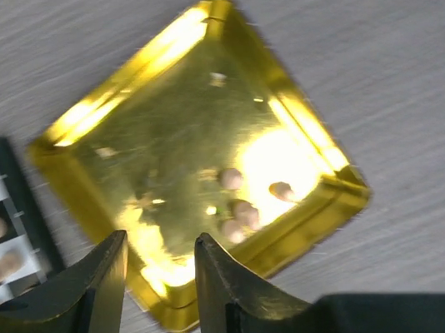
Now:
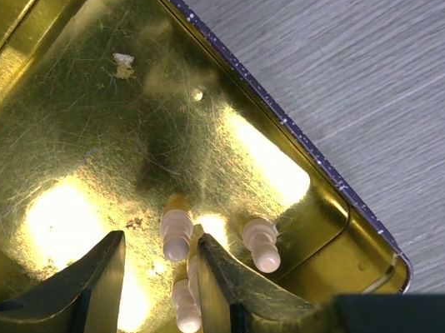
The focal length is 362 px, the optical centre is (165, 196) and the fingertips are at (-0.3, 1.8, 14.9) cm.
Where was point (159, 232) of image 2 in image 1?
[219, 183]
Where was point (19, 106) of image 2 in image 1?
[152, 95]
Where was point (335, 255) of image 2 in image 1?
[325, 217]
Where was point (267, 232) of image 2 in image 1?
[286, 192]
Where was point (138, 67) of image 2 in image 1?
[226, 80]
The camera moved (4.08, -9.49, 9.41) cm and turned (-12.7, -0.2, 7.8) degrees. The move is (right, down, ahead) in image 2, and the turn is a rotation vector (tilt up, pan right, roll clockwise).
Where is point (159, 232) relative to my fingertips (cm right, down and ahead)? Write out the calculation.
In image 1: (219, 183)
Lens distortion: small
With the camera's turn undone = (219, 183) rotated by (12.7, 0.2, -7.8) degrees = (214, 93)
Shift in y = 93 - 232 = -139 px
Pixels from centre = 93 - 196 = -103 px
Depth = (focal length * move down - pixels from centre * move ahead) / shift = (362 * (-9.49) - (-103) * 9.41) / (-139) = (-3435.38 - (-969.23)) / (-139) = -2466.15 / (-139) = 17.7 cm
Right of the camera = (x - centre x) * depth / focal length = (159 - 165) * 17.7 / 362 = -0.3 cm
Down from the camera = (y - centre y) * depth / focal length = (232 - 196) * 17.7 / 362 = 1.8 cm
From the fingertips = (right, down, depth) - fingertips = (-0.3, 1.8, 17.7) - (-0.3, 1.8, 14.9) = (0.0, 0.0, 2.8) cm
Would closing now pinch that exact spot? no
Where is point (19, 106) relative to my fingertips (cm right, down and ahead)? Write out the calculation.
In image 1: (152, 95)
Lens distortion: small
With the camera's turn undone = (152, 95) rotated by (12.7, 0.2, -7.8) degrees = (131, 4)
Shift in x = 131 - 19 = 112 px
Pixels from centre = 131 - 165 = -34 px
Depth = (focal length * move right - pixels from centre * move ahead) / shift = (362 * 4.08 - (-34) * 9.41) / 112 = (1476.96 - (-319.94)) / 112 = 1796.9 / 112 = 16.0 cm
Right of the camera = (x - centre x) * depth / focal length = (19 - 165) * 16.0 / 362 = -6.5 cm
Down from the camera = (y - centre y) * depth / focal length = (106 - 196) * 16.0 / 362 = -4.0 cm
From the fingertips = (right, down, depth) - fingertips = (-6.5, -4.0, 16.0) - (-0.3, 1.8, 14.9) = (-6.2, -5.8, 1.1) cm
Would closing now pinch that exact spot? no
